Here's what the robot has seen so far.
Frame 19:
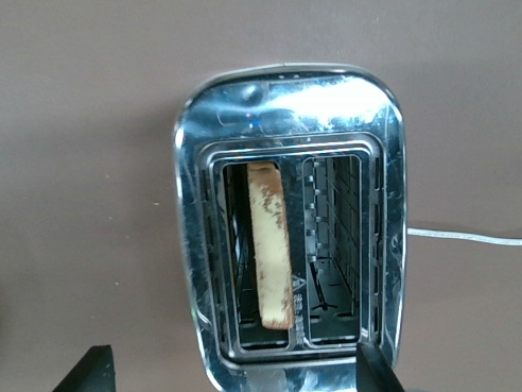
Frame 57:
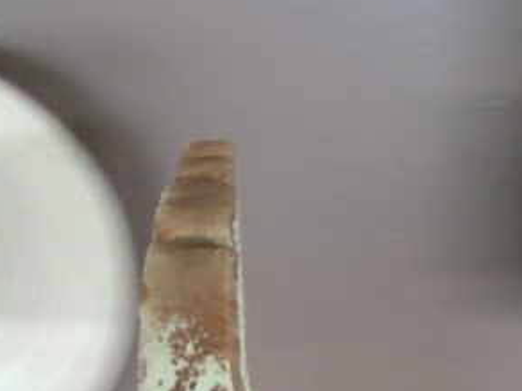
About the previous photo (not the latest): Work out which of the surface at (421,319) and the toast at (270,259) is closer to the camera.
toast at (270,259)
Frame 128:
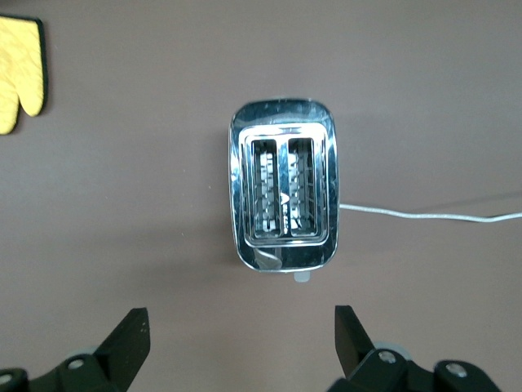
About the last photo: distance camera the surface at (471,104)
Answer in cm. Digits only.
60.8
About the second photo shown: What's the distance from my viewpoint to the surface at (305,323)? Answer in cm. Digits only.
50.2
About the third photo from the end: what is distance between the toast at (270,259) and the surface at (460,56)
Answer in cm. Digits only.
30.1
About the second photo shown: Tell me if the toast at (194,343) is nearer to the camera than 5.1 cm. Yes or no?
no
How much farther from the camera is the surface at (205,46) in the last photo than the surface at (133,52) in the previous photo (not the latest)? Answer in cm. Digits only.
17.0
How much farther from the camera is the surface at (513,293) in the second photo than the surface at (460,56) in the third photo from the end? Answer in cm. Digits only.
9.0
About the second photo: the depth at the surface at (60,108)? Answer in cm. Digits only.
44.6
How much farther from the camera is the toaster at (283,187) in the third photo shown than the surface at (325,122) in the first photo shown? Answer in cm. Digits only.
19.9
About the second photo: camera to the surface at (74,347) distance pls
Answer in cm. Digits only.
46.0
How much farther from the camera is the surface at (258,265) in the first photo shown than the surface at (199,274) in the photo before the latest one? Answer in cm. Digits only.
16.7
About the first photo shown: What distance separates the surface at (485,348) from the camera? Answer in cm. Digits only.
50.9
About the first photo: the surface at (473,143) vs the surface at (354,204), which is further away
surface at (473,143)
